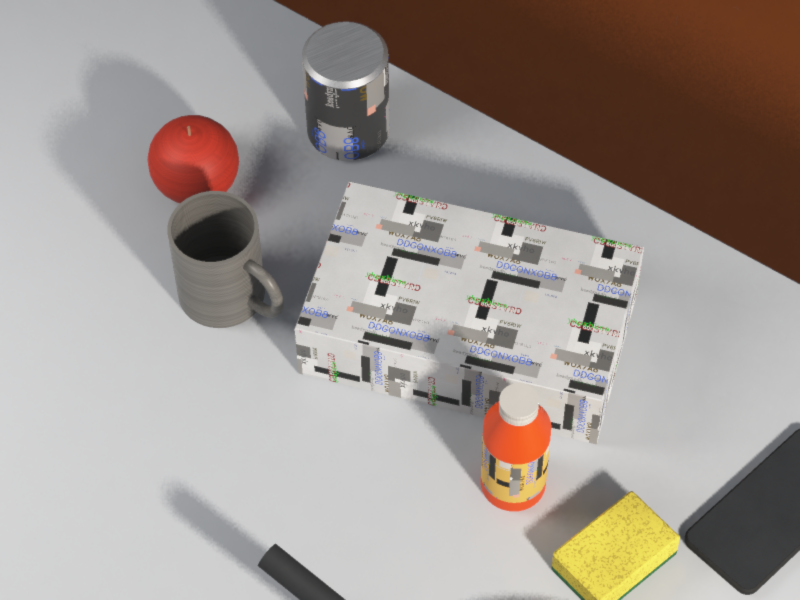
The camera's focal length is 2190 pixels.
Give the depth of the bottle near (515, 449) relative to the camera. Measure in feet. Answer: approx. 5.5 feet
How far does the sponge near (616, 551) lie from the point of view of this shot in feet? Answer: approx. 5.6 feet
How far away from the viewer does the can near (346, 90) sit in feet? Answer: approx. 6.1 feet
